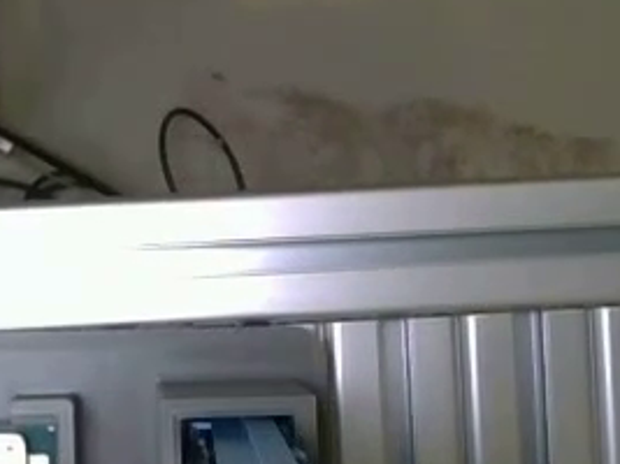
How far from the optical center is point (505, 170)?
1.158 metres

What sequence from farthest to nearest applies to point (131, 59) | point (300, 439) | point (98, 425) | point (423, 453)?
point (131, 59) > point (423, 453) > point (98, 425) > point (300, 439)

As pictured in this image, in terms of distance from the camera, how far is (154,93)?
109.7cm

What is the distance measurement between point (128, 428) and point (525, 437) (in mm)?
117

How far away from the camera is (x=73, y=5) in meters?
1.090

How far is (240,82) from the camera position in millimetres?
1115

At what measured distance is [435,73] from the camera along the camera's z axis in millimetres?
1154

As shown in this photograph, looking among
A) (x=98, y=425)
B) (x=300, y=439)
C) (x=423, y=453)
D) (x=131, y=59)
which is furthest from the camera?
(x=131, y=59)

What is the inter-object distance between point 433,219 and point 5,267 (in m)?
0.125

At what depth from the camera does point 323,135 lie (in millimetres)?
1126

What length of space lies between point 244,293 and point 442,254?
0.060 m

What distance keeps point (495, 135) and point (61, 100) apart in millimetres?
529

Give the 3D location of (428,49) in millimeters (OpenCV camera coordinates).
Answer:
(141, -222, 1155)

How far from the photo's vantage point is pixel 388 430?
271 millimetres

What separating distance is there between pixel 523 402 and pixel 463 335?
27mm

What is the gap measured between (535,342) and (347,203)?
0.069 m

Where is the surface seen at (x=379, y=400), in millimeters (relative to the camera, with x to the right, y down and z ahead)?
(20, 49, 271)

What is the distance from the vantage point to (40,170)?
40.50 inches

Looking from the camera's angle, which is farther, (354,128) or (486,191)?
(354,128)

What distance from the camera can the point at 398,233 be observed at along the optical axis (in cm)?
27.4

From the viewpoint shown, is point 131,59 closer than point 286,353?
No

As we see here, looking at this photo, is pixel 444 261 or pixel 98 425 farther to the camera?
pixel 444 261

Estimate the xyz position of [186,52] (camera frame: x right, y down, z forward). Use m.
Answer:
(-0.150, -0.217, 1.107)
